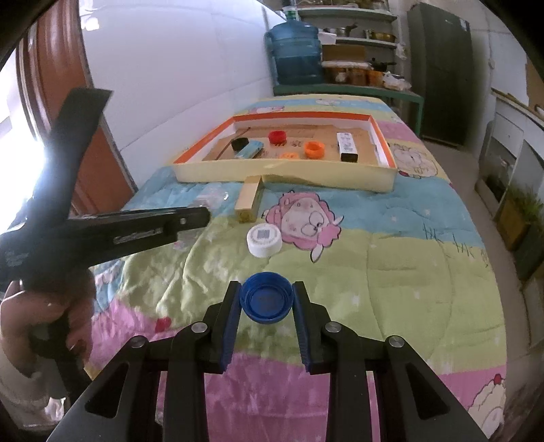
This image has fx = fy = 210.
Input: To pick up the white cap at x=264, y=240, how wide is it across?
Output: 1.1 inches
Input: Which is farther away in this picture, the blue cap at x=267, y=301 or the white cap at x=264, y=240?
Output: the white cap
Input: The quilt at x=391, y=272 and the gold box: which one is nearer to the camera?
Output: the quilt
